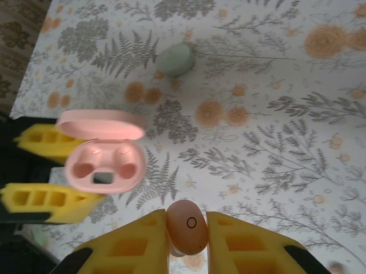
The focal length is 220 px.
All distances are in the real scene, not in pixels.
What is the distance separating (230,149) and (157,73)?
181 millimetres

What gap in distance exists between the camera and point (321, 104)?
0.268 m

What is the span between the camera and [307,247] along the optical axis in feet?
0.806

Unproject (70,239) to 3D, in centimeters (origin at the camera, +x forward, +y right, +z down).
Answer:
(38.7, -20.0, 18.0)

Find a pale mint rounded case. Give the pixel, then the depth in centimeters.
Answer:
(174, 59), 33.7 centimeters

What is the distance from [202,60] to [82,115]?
0.251m

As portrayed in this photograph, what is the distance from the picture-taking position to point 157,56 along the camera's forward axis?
38.7 centimetres

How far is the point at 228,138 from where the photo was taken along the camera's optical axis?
0.307m

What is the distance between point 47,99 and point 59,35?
0.524 feet

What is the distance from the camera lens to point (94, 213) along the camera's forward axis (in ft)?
1.235

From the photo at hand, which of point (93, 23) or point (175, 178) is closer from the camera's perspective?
point (175, 178)

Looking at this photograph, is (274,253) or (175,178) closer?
(274,253)

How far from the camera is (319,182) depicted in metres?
0.253

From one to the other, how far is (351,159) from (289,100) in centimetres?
9.6

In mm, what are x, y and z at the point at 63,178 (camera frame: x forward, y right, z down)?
(422, -232, 79)

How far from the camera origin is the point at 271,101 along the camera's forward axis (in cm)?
29.3

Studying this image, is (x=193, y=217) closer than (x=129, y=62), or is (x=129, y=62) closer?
(x=193, y=217)

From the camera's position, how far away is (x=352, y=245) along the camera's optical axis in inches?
9.06
